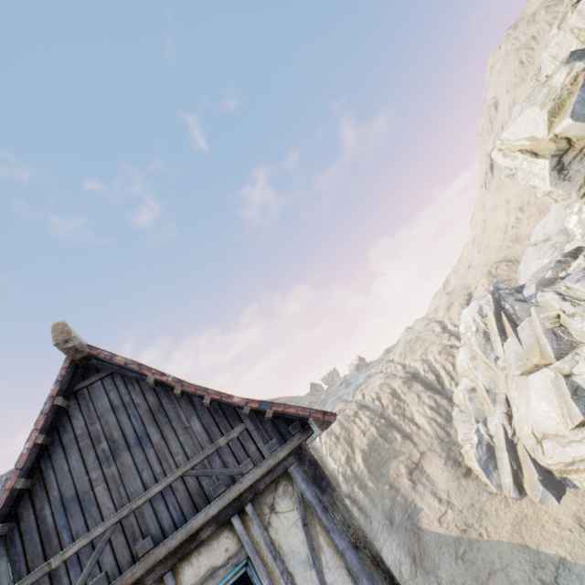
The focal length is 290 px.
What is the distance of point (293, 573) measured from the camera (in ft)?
11.5

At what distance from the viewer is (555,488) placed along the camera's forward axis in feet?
58.3

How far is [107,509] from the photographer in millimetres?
3484

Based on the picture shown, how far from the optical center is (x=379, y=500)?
26.5 meters

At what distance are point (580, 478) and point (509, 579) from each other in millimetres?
7021

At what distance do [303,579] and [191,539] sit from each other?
1413 mm

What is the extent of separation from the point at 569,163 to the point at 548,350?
46.0 ft

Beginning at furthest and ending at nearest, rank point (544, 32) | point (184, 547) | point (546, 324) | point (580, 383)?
point (544, 32) > point (546, 324) > point (580, 383) > point (184, 547)

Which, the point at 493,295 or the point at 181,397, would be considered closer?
the point at 181,397

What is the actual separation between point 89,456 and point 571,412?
83.1 feet

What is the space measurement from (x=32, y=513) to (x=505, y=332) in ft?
99.5

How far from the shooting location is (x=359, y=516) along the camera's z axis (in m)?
26.0

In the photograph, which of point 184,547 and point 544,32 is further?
point 544,32

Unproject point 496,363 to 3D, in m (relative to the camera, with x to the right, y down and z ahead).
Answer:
(17.55, 6.08, 25.12)

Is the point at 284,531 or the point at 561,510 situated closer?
the point at 284,531

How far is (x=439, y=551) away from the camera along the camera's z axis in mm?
19656

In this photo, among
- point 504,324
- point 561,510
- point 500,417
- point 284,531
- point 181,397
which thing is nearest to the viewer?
point 284,531

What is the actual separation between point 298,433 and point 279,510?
943 mm

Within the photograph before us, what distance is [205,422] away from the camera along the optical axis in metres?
4.16

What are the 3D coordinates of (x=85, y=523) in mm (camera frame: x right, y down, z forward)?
(-2399, 2674, 3389)

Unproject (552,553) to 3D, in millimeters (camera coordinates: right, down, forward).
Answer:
(13635, 13683, 15336)

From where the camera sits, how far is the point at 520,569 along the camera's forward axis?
621 inches

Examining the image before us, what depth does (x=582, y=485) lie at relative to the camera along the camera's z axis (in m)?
16.8
